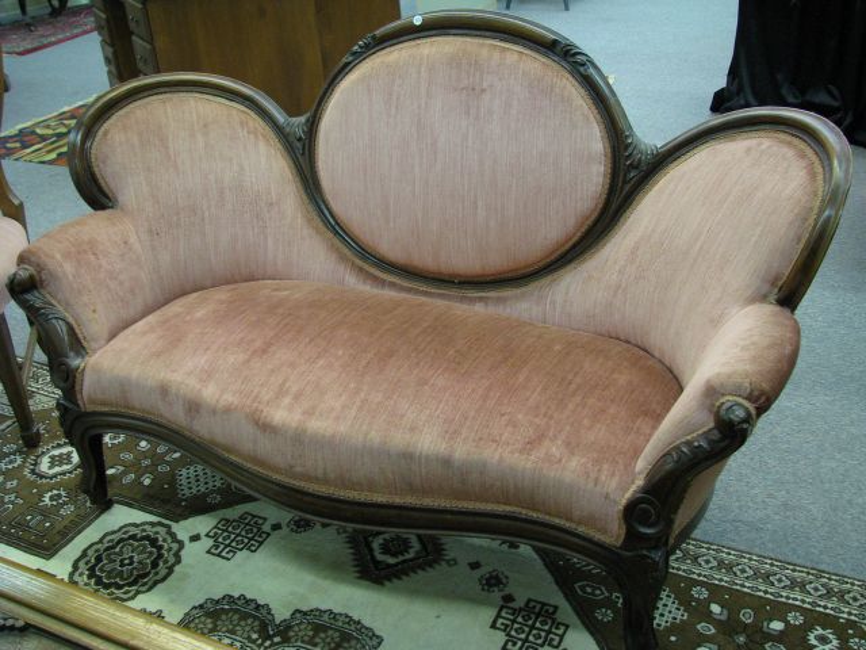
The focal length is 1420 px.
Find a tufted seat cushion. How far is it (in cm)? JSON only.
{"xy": [395, 396], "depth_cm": 292.6}
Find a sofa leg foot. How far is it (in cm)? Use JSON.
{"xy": [87, 454], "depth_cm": 330.4}
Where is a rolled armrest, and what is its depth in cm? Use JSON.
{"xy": [731, 374], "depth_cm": 258.6}
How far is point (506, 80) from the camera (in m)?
3.121
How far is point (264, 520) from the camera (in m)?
3.323
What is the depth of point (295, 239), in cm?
343.2
